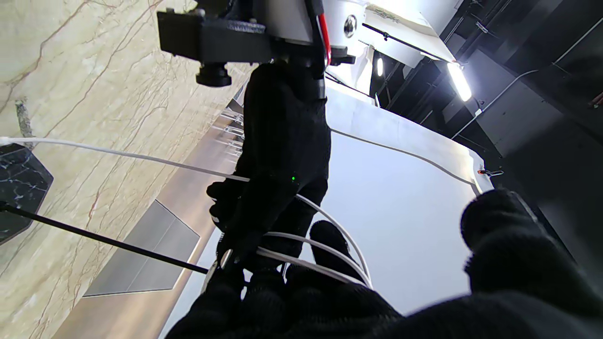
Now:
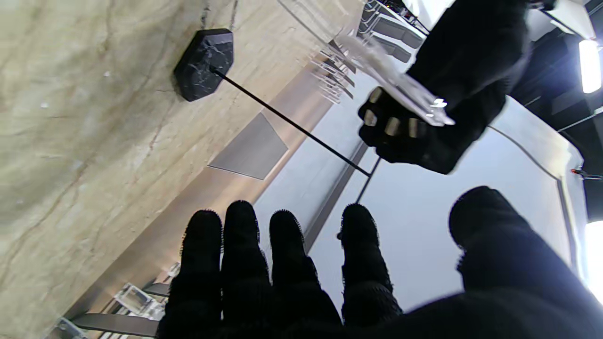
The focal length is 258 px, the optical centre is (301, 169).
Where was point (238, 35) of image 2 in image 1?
[51, 142]
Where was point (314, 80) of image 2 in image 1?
[220, 147]
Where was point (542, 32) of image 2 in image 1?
[417, 60]
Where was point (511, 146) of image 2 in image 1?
[425, 164]
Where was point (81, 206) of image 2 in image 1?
out of view
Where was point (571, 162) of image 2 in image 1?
[475, 164]
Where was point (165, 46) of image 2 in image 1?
out of view
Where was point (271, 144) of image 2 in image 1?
[176, 238]
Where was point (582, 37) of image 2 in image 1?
[446, 61]
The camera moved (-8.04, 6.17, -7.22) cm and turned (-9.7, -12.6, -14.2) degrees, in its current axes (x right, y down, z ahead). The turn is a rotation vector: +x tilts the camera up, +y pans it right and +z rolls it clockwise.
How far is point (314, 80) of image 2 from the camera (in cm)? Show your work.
In image 1: (220, 147)
Lens distortion: small
Corrected for the turn = (220, 147) rotated by (9.7, 12.6, 14.2) degrees = (290, 92)
Shift in x = 290 − 314 = -24 px
Pixels from centre = 290 − 301 = -11 px
Depth = (focal length × move right − pixels from centre × move ahead) ÷ shift = (258 × (-8.04) − (-11) × (-7.22)) ÷ (-24) = (-2074.32 − 79.42) ÷ (-24) = -2153.74 ÷ (-24) = 89.7 cm
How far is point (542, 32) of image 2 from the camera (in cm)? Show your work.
In image 1: (417, 60)
Lens distortion: small
Corrected for the turn = (417, 60) rotated by (9.7, 12.6, 14.2) degrees = (547, 31)
Shift in x = 547 − 542 = 5 px, too small to triangulate
Depth by eye ≈ 373.4 cm
